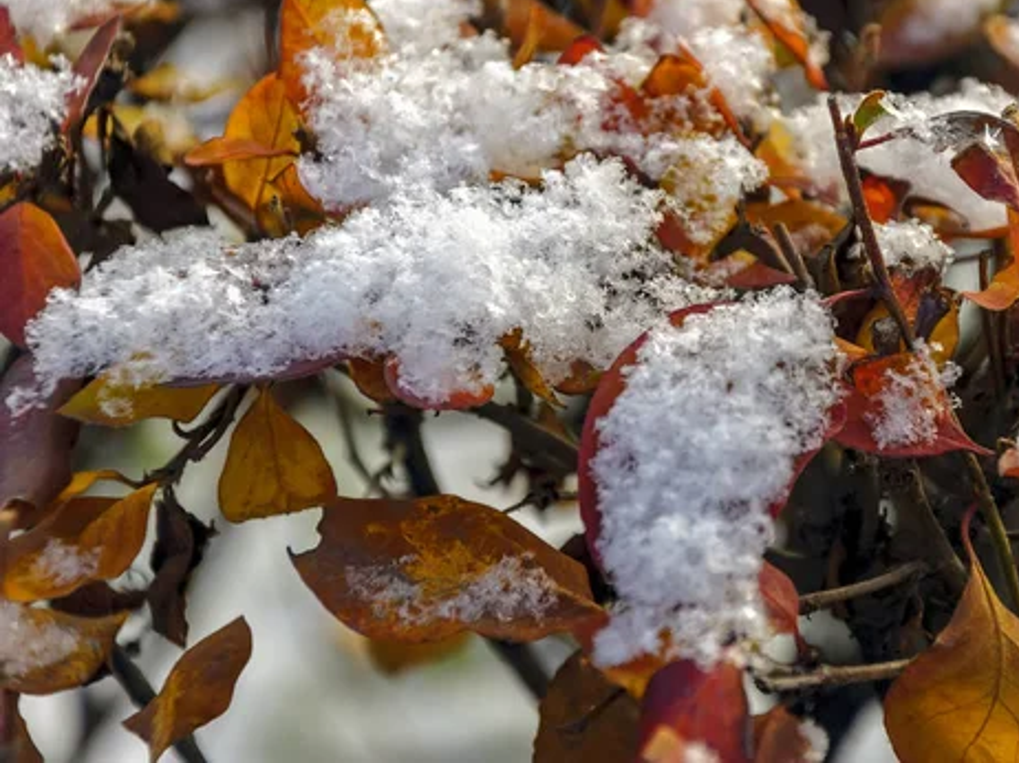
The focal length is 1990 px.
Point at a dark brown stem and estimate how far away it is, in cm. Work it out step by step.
Pixel: (865, 221)
Edge pixels: (830, 100), (907, 349)
Apparent size = √((907 - 830)² + (349 - 100)²) = 261 px
Real size ≈ 3.4 cm
Depth = focal length · real size / apparent size = 1990 · 3.4 / 261 = 25.9 cm
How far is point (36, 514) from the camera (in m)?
0.29
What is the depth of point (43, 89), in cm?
30.1
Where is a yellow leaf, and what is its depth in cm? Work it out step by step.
Pixel: (135, 402)
Edge pixels: (60, 409), (219, 389)
Apparent size = √((219 - 60)² + (409 - 389)²) = 160 px
Real size ≈ 2.2 cm
Depth = focal length · real size / apparent size = 1990 · 2.2 / 160 = 27.4 cm
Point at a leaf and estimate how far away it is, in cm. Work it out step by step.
Pixel: (442, 572)
Edge pixels: (294, 556), (592, 596)
Apparent size = √((592 - 294)² + (596 - 556)²) = 301 px
Real size ≈ 4.0 cm
Depth = focal length · real size / apparent size = 1990 · 4.0 / 301 = 26.4 cm
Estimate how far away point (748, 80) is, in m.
0.32
